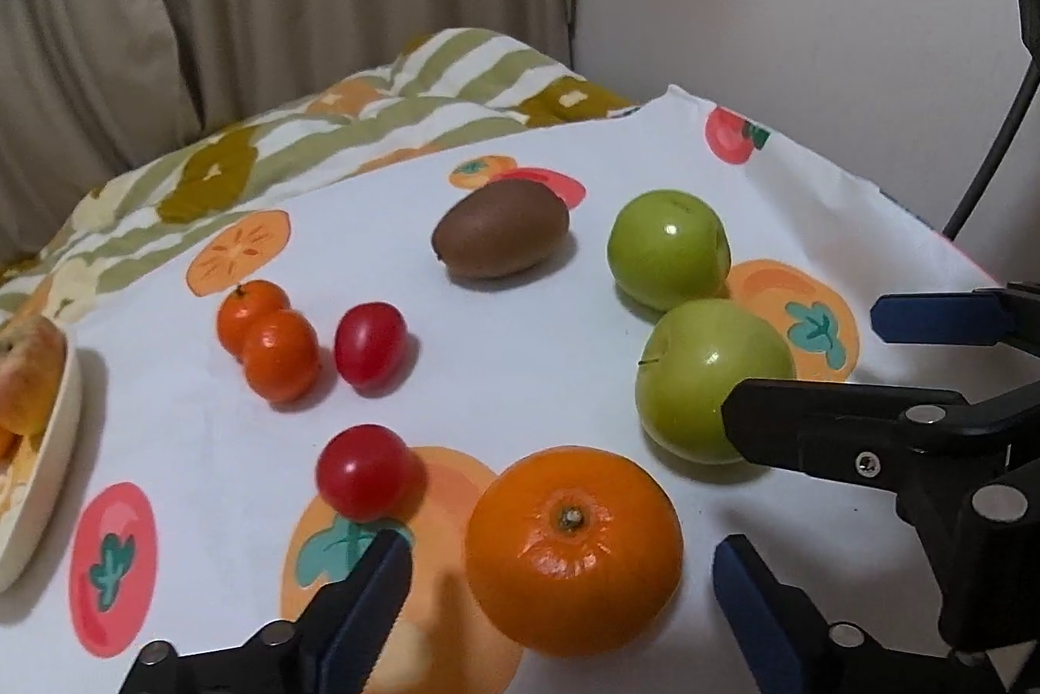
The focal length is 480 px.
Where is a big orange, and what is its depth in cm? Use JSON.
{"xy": [573, 549], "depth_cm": 10.5}
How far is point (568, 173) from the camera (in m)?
0.28
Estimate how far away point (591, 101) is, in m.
0.67
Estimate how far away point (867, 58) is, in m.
0.44
